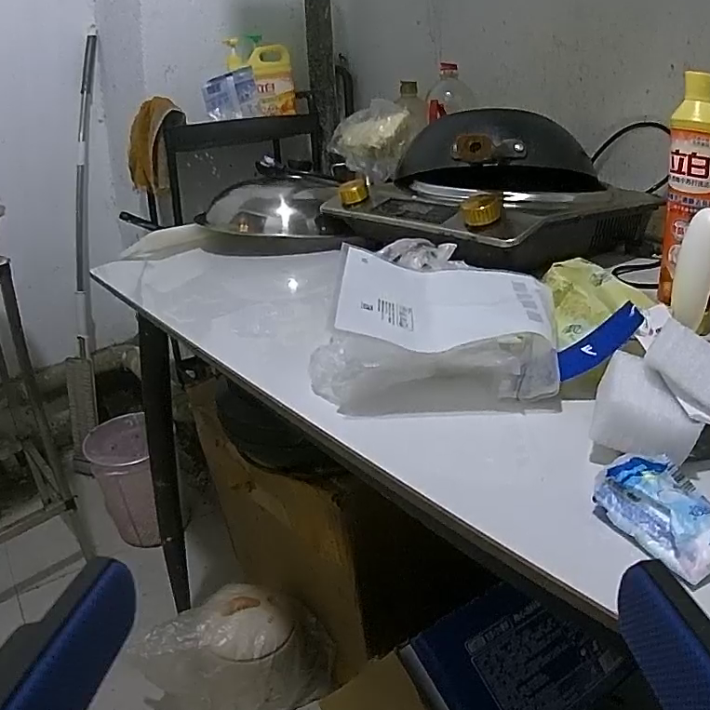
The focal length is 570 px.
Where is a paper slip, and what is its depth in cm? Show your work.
Position in the image: (413, 310)
Edges: (339, 292), (552, 327)
Size in pixels = sqrt((552 - 339)**2 + (327 - 292)**2) = 216 px
Actual size ~ 13.7 cm
Depth = focal length * actual size / size in pixels = 570 * 13.7 / 216 = 36.2 cm
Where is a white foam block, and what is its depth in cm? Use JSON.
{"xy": [682, 355], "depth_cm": 28.4}
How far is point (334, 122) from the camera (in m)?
1.215
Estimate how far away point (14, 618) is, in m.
1.039
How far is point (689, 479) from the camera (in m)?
0.265
